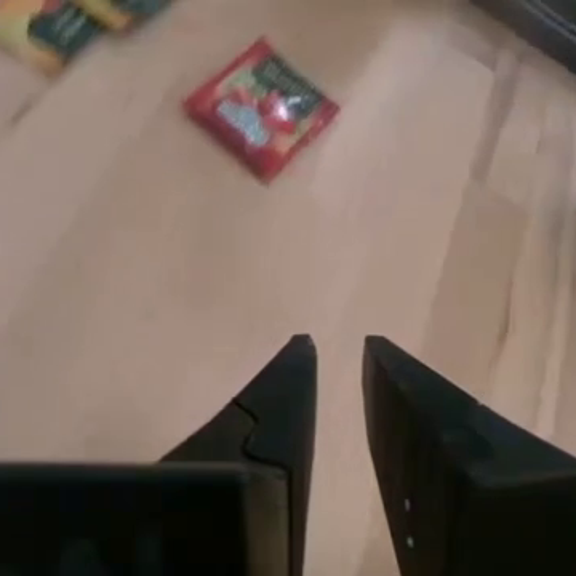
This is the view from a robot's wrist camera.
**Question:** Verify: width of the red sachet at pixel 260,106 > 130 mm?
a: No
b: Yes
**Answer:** a

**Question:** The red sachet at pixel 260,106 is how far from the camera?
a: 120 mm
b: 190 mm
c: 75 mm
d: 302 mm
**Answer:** d

